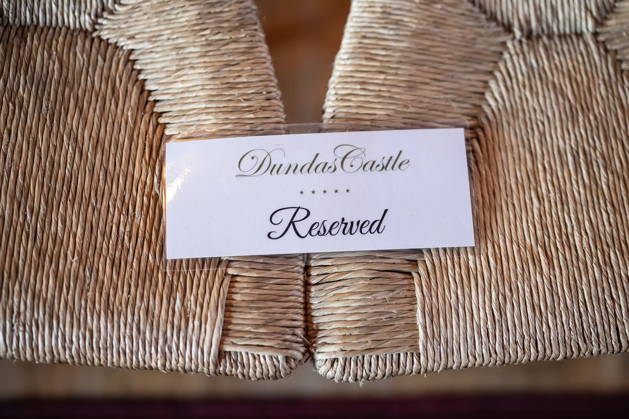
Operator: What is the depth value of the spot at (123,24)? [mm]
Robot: 357 mm.
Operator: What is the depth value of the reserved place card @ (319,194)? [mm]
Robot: 342 mm.
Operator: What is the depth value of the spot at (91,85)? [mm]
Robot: 350 mm.
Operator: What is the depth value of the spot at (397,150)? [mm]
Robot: 346 mm.
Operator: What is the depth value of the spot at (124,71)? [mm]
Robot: 353 mm.
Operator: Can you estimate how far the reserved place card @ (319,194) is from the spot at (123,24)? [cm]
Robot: 17.8 cm.
